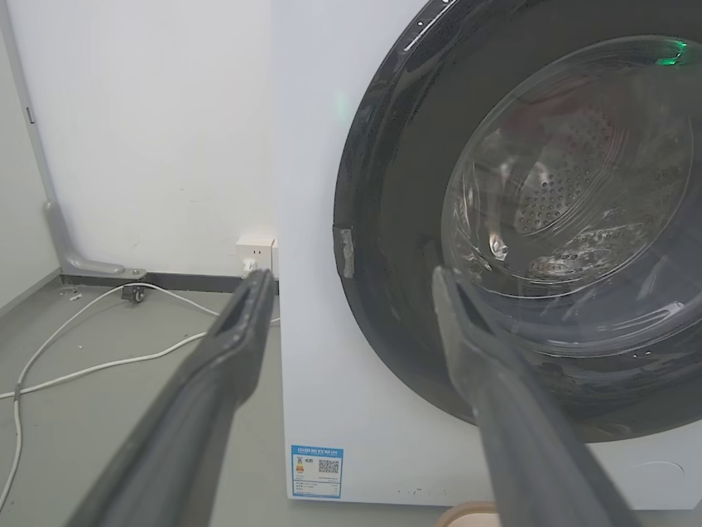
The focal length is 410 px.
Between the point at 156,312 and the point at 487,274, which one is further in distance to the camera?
the point at 156,312

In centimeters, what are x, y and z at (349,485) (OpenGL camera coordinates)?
(-0.2, -32.1, -58.9)

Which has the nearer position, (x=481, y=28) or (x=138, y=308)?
(x=481, y=28)

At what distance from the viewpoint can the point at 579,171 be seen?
0.394 meters

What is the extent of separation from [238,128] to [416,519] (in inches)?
34.27

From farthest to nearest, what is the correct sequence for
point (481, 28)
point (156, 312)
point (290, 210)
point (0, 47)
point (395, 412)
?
point (156, 312), point (0, 47), point (395, 412), point (290, 210), point (481, 28)

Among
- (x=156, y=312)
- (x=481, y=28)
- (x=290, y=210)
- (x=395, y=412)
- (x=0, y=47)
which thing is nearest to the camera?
(x=481, y=28)

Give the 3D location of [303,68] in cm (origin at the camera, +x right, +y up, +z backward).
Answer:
(-3.8, 15.6, -32.0)

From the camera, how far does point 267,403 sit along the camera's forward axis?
0.822 m

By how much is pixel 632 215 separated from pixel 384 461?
0.431 metres

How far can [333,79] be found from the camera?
0.323 m

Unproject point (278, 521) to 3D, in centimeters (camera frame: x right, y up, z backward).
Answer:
(-10.9, -38.8, -61.6)

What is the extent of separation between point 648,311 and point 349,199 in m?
0.350

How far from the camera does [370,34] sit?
30.6 centimetres

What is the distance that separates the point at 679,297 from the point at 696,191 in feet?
0.364

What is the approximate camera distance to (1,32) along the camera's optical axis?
32.45 inches

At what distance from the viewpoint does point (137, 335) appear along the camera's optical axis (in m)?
1.027

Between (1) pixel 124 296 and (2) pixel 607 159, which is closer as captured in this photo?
(2) pixel 607 159

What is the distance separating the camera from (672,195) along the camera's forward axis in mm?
395

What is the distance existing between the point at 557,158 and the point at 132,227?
107.5 cm

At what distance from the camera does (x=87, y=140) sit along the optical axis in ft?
3.212

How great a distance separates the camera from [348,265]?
0.364 meters

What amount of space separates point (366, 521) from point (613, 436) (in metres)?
0.374
